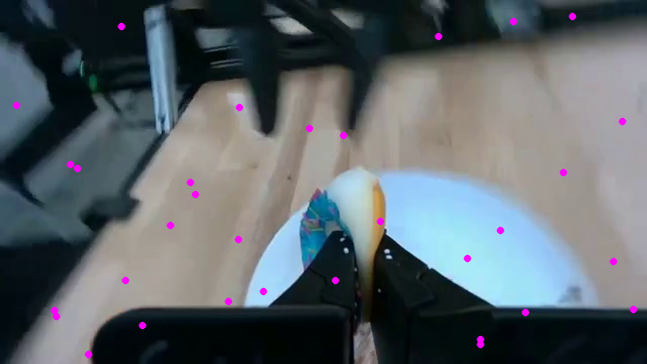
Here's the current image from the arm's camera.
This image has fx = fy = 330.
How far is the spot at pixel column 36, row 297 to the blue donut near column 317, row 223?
about 27.7 centimetres

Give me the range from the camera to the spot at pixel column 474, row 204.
about 23.5 centimetres

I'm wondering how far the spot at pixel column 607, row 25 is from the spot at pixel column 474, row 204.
about 35.2 centimetres

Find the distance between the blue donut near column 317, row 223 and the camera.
about 11.4 centimetres

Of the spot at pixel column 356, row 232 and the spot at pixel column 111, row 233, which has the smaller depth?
the spot at pixel column 356, row 232

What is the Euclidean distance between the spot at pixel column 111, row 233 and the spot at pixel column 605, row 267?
about 38.1 centimetres

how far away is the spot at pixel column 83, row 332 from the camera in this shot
about 23.0 centimetres

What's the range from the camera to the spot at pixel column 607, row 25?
about 39.5 centimetres

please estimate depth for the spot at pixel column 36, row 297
about 25.6 centimetres

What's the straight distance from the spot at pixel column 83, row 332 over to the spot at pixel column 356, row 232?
about 24.5 centimetres

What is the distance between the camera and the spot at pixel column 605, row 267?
about 20.8 centimetres

